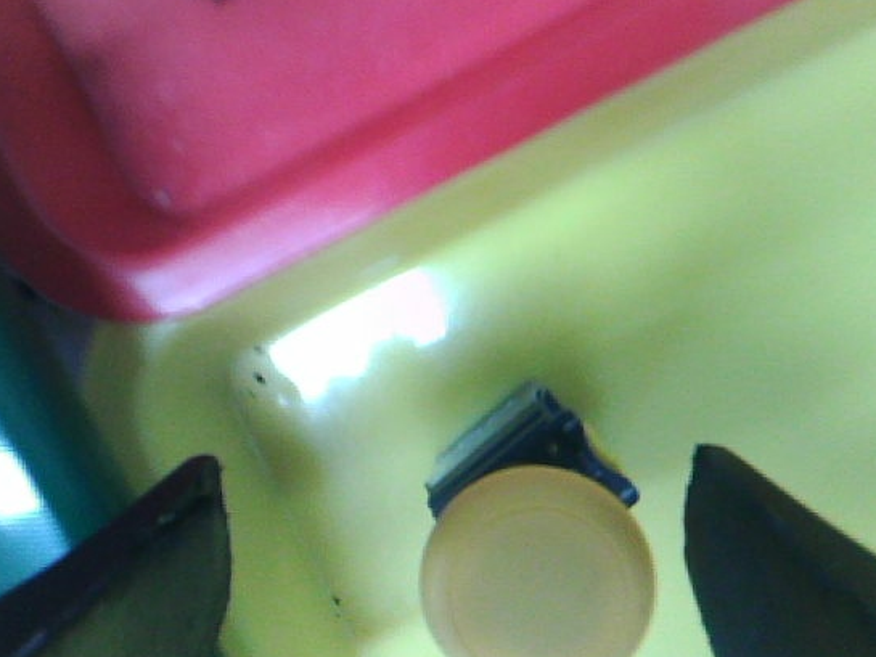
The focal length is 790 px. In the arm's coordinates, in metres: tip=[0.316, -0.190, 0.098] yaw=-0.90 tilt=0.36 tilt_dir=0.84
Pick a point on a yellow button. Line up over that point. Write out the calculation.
Yellow button: at (537, 580)
Going straight down, the gripper lands at: (478, 490)
Offset right in the image ~ 0.010 m
Offset up in the image ~ -0.015 m
Image right, in the arm's axes = (cos(yaw), sin(yaw)) = (cos(-0.90), sin(-0.90)) = (0.622, -0.783)
Image up, in the arm's axes = (-sin(yaw), cos(yaw)) = (0.783, 0.622)
Move = offset right * image right + offset up * image up = 0.010 * (0.622, -0.783) + (-0.015) * (0.783, 0.622) = (-0.006, -0.017) m
Goal = tip + move = (0.316, -0.190) + (-0.006, -0.017) = (0.310, -0.207) m
Length of the move = sqrt((-0.006)**2 + (-0.017)**2) = 0.018 m
Lined up to begin with (within 0.02 m)? 0.018 < 0.02, so yes
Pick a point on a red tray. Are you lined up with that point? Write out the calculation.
Red tray: at (267, 74)
Going straight down, the gripper lands at: (478, 490)
Offset right in the image ~ -0.054 m
Offset up in the image ~ 0.090 m
Image right, in the arm's axes = (cos(yaw), sin(yaw)) = (cos(-0.90), sin(-0.90)) = (0.622, -0.783)
Image up, in the arm's axes = (-sin(yaw), cos(yaw)) = (0.783, 0.622)
Move = offset right * image right + offset up * image up = -0.054 * (0.622, -0.783) + 0.090 * (0.783, 0.622) = (0.037, 0.098) m
Goal = tip + move = (0.316, -0.190) + (0.037, 0.098) = (0.353, -0.092) m
Length of the move = sqrt(0.037**2 + 0.098**2) = 0.105 m
Lined up (within 0.02 m)? 0.105 >= 0.02, so no
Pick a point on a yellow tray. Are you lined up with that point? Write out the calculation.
Yellow tray: at (780, 251)
Going straight down, the gripper lands at: (478, 490)
Offset right in the image ~ 0.073 m
Offset up in the image ~ 0.040 m
Image right, in the arm's axes = (cos(yaw), sin(yaw)) = (cos(-0.90), sin(-0.90)) = (0.622, -0.783)
Image up, in the arm's axes = (-sin(yaw), cos(yaw)) = (0.783, 0.622)
Move = offset right * image right + offset up * image up = 0.073 * (0.622, -0.783) + 0.040 * (0.783, 0.622) = (0.077, -0.032) m
Goal = tip + move = (0.316, -0.190) + (0.077, -0.032) = (0.393, -0.222) m
Length of the move = sqrt(0.077**2 + (-0.032)**2) = 0.083 m
Lined up (within 0.02 m)? 0.083 >= 0.02, so no
